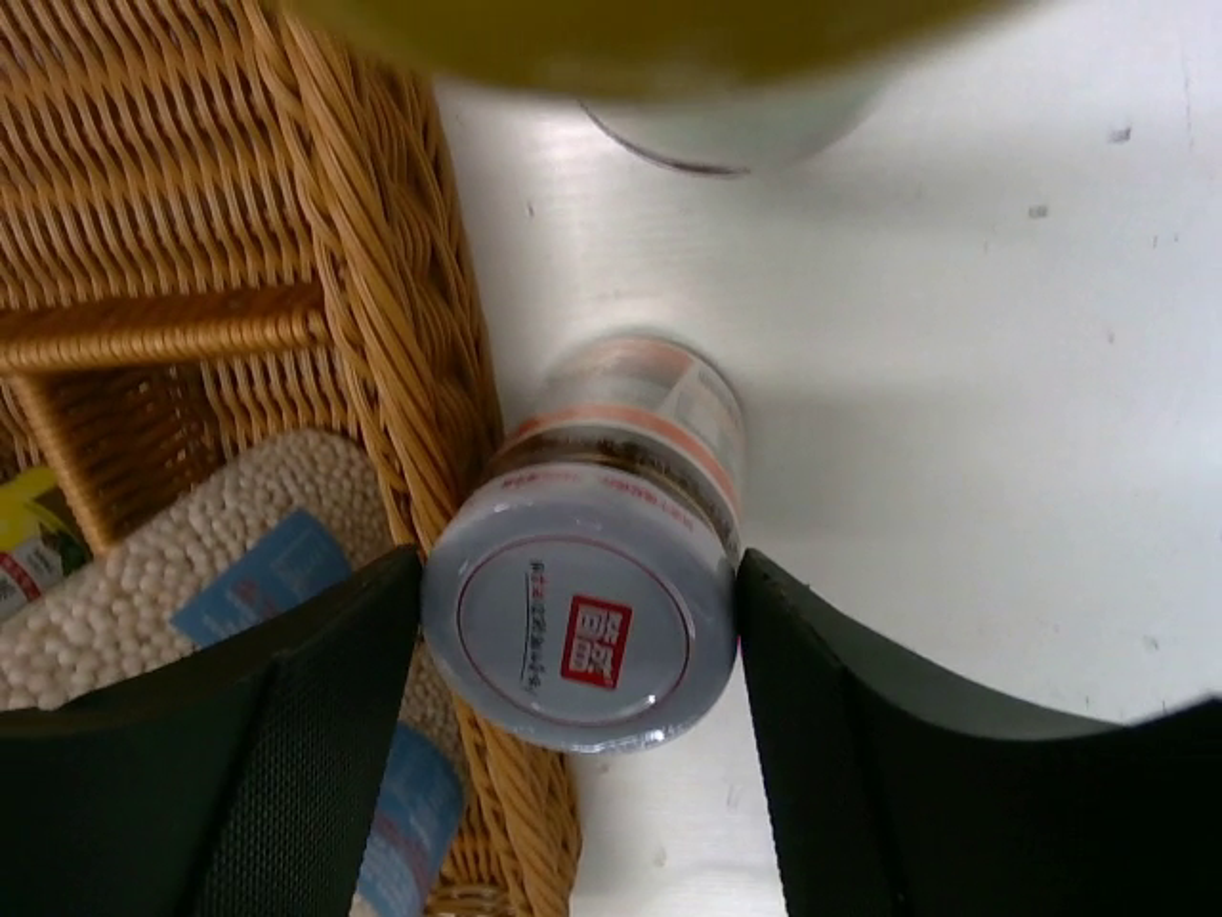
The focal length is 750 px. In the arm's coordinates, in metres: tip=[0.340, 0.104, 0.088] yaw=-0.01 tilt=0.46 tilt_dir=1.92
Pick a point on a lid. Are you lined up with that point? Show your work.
Lid: pixel (583, 631)
Where the gripper would land: (579, 552)
Offset right in the image ≈ 0.004 m
Offset up in the image ≈ -0.008 m
Image right, in the arm's axes = (cos(yaw), sin(yaw)) = (cos(-0.01), sin(-0.01)) = (1.000, -0.010)
Image up, in the arm's axes = (-sin(yaw), cos(yaw)) = (0.010, 1.000)
Move = offset right × image right + offset up × image up = 0.004 × (1.000, -0.010) + (-0.008) × (0.010, 1.000) = (0.004, -0.008) m
Goal = tip + move = (0.340, 0.104) + (0.004, -0.008) = (0.344, 0.096) m
Distance to move = √(0.004² + (-0.008)²) = 0.009 m
Lined up (within 0.02 m)? 0.009 < 0.02, so yes
